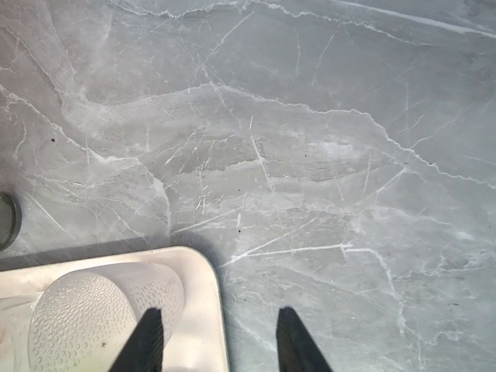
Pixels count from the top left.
### How much does the wrist need to advance for the fingertips to be even with the tray seen at column 194, row 353? No need to be exact.
I'd say 9 cm.

### Before grasping, in my camera's picture, do I need to go up or down to point straight at the tray seen at column 194, row 353?
Head down to aim at the tray seen at column 194, row 353.

### What's the horizontal offset of the tray seen at column 194, row 353 from the tool tip in this view? No need to be exact.
Roughly 2 cm to the left.

